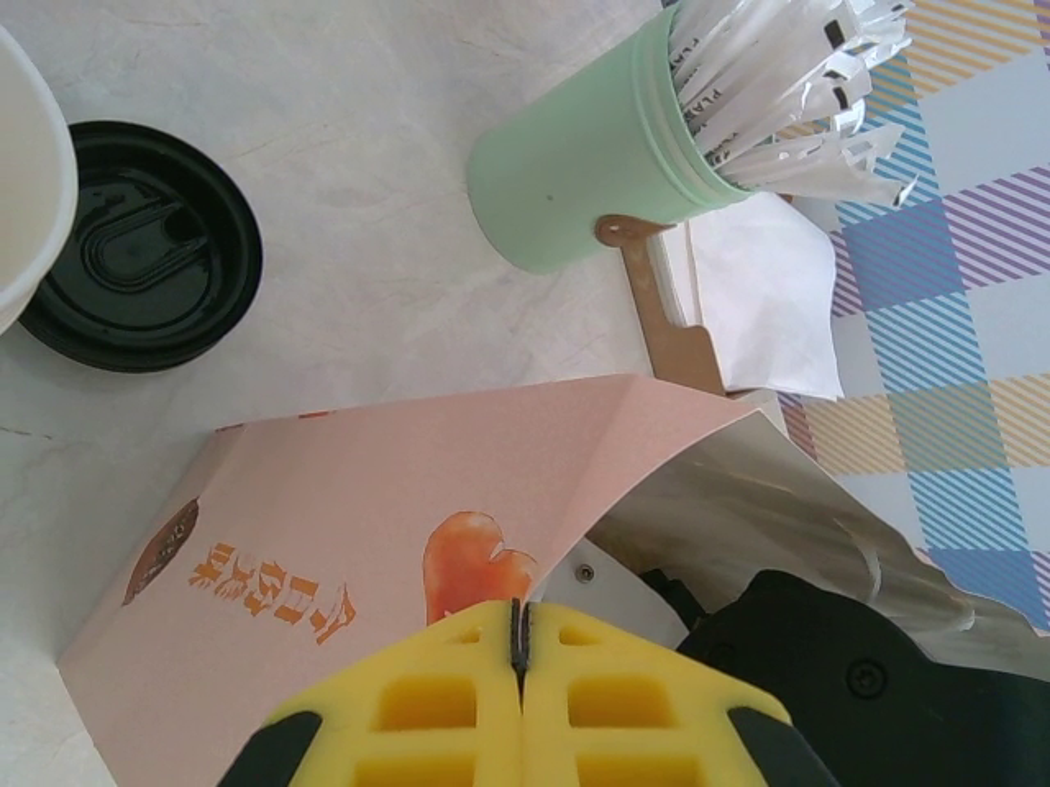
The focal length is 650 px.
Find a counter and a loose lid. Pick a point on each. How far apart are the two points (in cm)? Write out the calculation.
Counter: pixel (363, 295), depth ≈ 35.8 cm
Loose lid: pixel (140, 246), depth ≈ 25.5 cm
Gap in the image plane ≈ 6.5 cm
Depth gap = 35.8 − 25.5 = 10.3 cm
Distance = √(gap in the image plane² + depth gap²) = √(6.5² + 10.3²) = 12.2 cm
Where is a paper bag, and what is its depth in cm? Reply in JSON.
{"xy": [330, 525], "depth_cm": 16.3}
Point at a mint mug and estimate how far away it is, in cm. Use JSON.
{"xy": [575, 164], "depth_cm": 35.7}
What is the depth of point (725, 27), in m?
0.268
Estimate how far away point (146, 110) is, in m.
0.294
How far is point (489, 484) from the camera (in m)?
0.130
